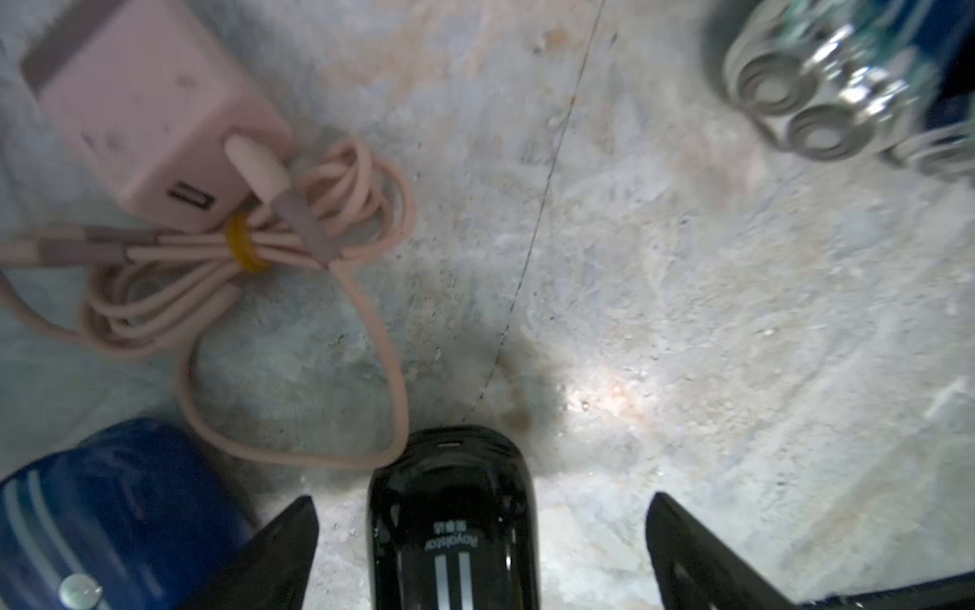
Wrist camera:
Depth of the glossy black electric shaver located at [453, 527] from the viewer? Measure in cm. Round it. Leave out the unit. 10
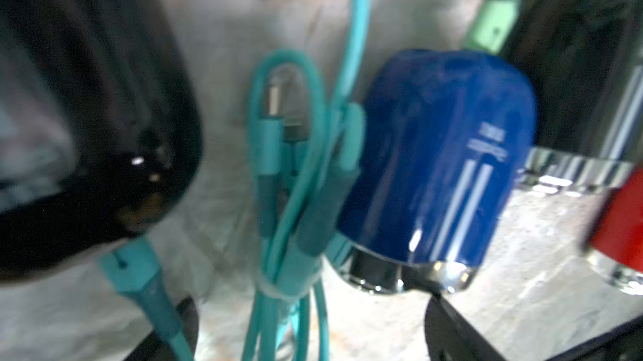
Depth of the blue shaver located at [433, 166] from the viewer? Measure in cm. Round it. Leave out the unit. 7
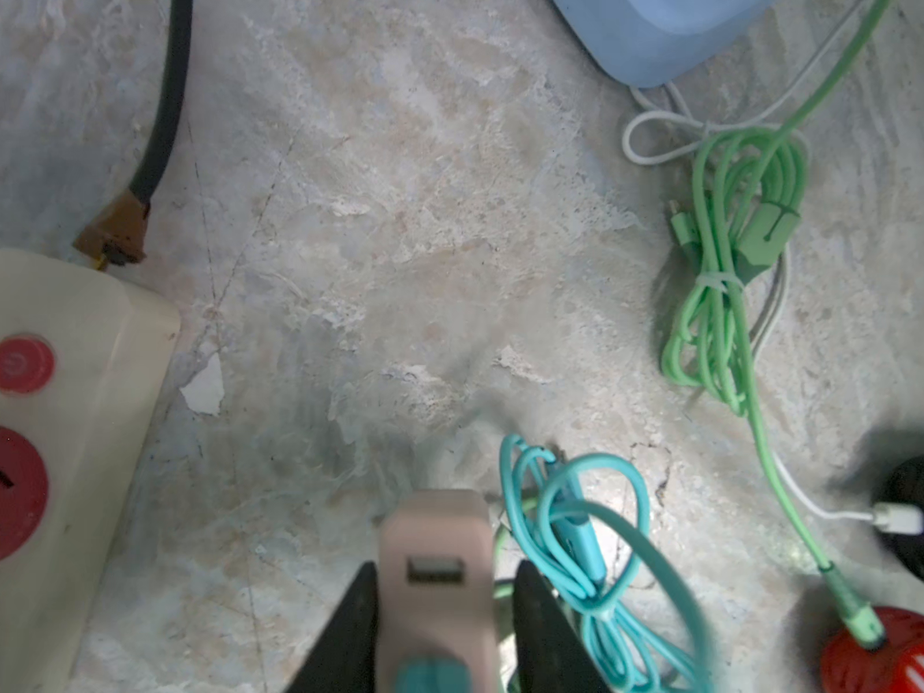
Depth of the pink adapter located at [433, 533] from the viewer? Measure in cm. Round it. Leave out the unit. 8
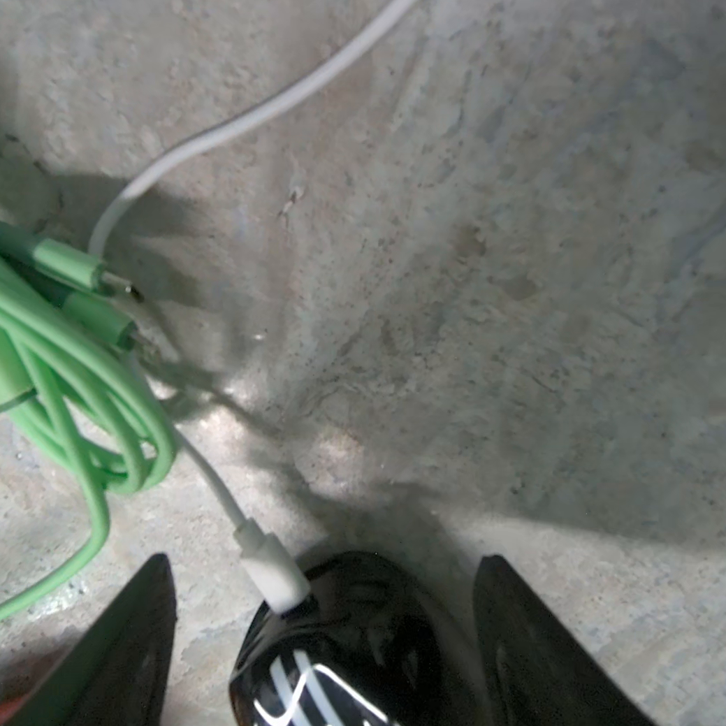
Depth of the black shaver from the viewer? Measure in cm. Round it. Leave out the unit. 10
